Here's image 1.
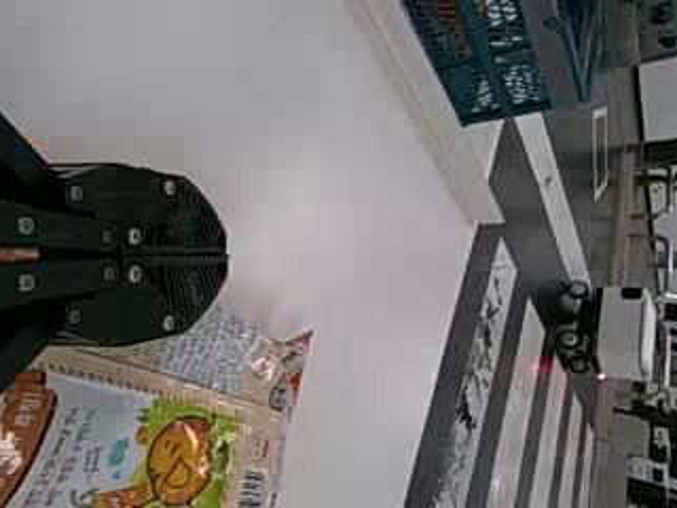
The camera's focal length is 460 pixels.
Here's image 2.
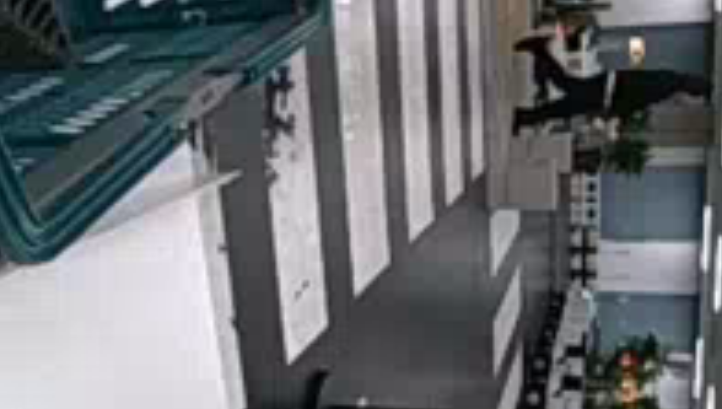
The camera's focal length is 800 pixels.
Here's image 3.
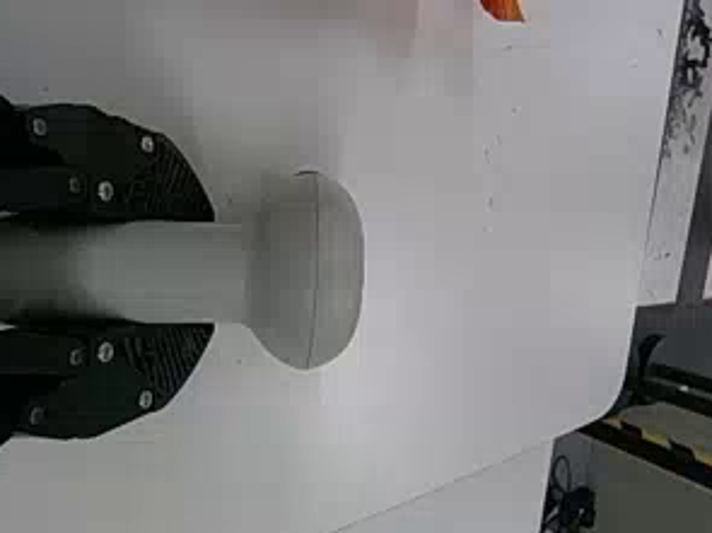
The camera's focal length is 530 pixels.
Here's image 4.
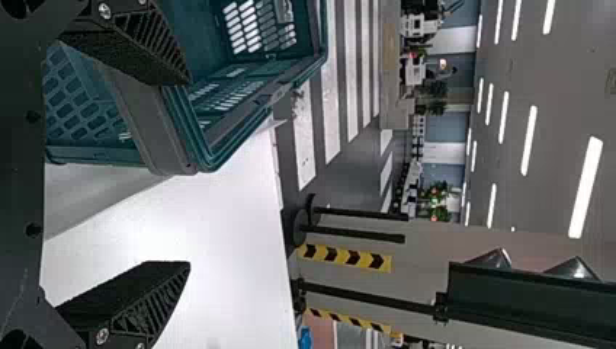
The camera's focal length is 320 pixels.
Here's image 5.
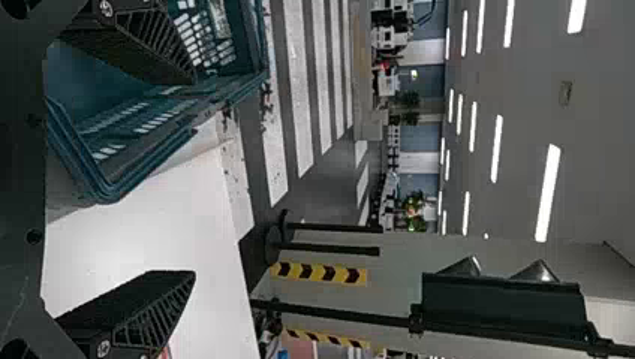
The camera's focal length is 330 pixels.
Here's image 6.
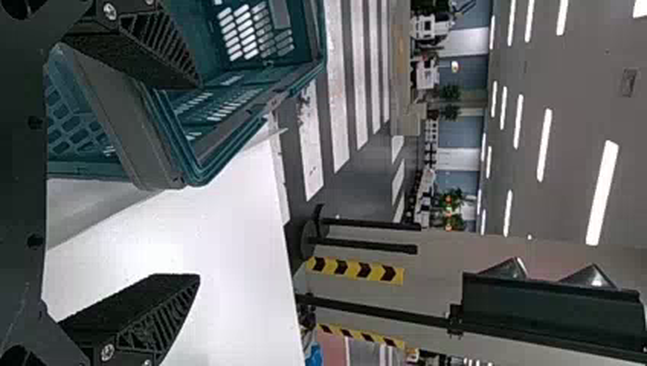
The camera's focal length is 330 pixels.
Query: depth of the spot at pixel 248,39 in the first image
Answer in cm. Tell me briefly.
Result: I'd say 33.8 centimeters.
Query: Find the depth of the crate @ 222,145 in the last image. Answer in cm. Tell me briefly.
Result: About 24.6 centimeters.
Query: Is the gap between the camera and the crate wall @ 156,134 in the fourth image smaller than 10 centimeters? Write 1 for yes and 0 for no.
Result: 0
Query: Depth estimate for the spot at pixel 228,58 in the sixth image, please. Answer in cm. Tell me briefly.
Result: Looks like 45.3 centimeters.
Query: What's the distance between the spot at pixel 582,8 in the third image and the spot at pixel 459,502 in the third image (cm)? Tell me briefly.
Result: 37.0 centimeters or so.
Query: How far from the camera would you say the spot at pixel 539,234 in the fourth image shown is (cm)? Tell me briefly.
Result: About 269.9 centimeters from the camera.
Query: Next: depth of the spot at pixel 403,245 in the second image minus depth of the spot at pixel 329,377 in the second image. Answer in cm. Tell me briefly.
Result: Around 111.1 centimeters deeper.
